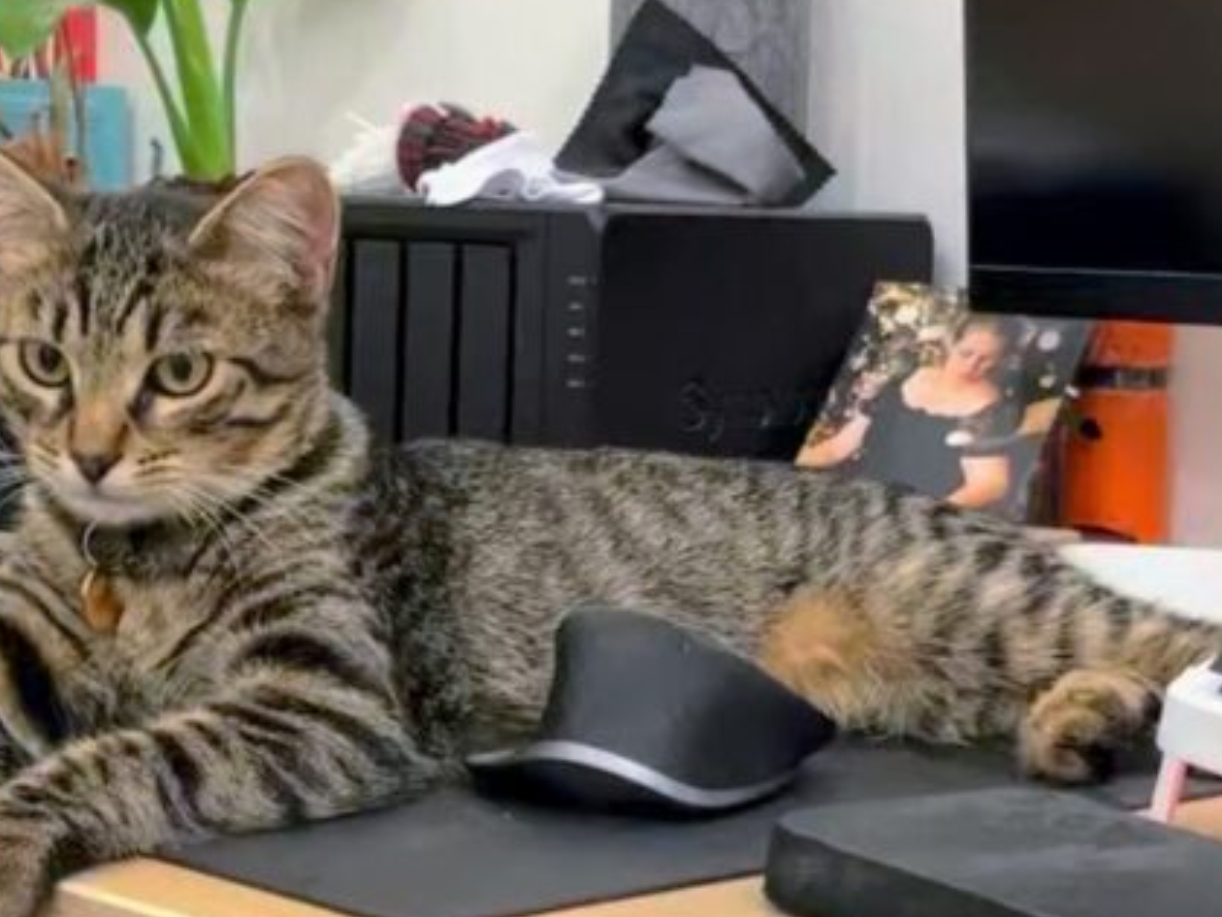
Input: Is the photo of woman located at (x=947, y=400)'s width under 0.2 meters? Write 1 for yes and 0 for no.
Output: 1
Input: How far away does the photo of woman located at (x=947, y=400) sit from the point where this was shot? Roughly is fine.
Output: 1.4 meters
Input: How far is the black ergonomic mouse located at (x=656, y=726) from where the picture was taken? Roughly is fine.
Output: 1.1 meters
